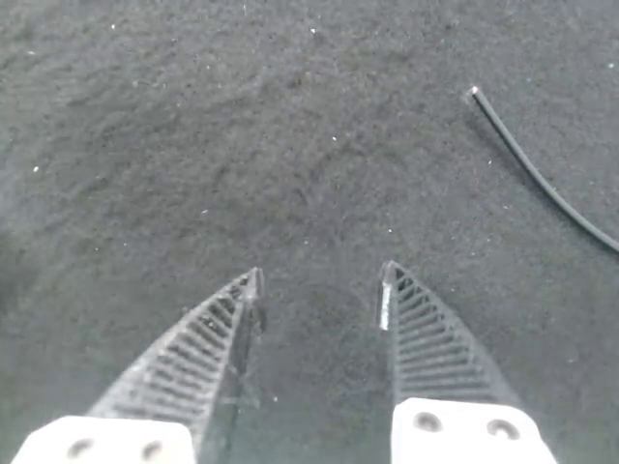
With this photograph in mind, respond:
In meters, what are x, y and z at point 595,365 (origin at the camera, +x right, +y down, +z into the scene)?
(0.100, 0.048, 0.152)

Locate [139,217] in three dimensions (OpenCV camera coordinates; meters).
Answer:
(-0.057, -0.003, 0.153)

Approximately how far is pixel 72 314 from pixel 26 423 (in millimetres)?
35

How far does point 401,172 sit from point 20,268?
0.445 feet

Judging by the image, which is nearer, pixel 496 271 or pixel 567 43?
pixel 496 271

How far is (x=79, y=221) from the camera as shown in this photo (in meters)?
0.151

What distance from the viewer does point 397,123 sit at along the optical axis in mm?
167

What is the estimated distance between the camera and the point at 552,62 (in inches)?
6.99

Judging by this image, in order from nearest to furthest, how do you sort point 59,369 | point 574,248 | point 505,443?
point 505,443 → point 59,369 → point 574,248

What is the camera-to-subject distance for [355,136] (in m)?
0.165

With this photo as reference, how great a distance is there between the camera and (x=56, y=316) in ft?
0.473

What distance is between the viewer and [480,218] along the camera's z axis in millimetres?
161

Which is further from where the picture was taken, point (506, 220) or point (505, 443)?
point (506, 220)

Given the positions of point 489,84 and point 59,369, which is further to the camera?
point 489,84

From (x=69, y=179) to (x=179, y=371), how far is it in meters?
0.097

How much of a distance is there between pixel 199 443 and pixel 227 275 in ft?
0.255

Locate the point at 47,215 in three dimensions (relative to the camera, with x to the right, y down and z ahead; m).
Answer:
(-0.088, -0.004, 0.151)

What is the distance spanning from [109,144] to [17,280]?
0.180 feet

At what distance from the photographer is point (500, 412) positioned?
0.078 metres

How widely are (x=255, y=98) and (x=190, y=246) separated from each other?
61mm

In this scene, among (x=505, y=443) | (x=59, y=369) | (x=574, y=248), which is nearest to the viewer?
(x=505, y=443)

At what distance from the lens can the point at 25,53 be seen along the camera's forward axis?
16.3 cm

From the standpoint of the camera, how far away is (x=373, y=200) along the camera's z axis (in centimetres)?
16.0
